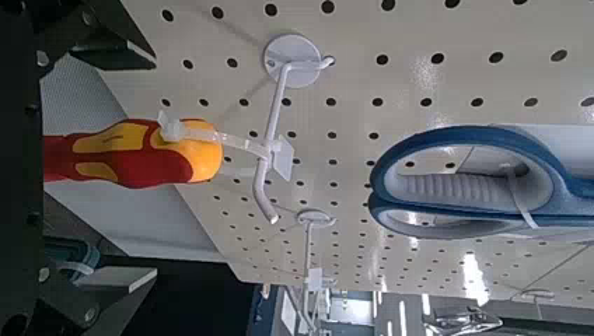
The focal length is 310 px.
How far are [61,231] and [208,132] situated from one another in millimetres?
485

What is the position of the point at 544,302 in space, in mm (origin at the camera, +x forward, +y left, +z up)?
(403, -328, -174)

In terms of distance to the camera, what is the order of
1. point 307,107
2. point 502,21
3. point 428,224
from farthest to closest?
point 428,224 > point 307,107 > point 502,21

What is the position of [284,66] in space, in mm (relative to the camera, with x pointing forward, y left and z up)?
(168, 8, 58)

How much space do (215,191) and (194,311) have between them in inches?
56.05

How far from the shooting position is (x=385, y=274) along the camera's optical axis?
401mm

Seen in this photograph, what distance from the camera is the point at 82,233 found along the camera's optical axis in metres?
0.496

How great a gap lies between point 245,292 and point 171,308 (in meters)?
0.364

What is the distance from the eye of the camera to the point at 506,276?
36.4 centimetres

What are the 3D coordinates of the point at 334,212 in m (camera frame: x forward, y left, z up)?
(0.293, -0.034, -0.039)

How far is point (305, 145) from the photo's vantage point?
228 mm

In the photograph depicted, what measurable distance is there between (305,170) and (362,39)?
0.116 meters

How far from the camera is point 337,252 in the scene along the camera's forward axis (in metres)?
0.362

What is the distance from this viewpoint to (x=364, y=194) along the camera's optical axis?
10.39 inches

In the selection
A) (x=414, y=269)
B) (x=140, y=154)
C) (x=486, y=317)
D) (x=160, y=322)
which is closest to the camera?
(x=140, y=154)

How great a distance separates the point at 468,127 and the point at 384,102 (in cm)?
10.4

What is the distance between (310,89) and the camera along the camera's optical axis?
0.615 ft

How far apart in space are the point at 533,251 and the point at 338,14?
315 millimetres

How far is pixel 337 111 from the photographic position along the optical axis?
7.80 inches

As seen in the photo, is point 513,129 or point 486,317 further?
point 486,317

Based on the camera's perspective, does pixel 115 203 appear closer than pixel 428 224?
No

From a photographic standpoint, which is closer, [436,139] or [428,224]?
[436,139]

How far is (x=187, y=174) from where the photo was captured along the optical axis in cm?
12.1
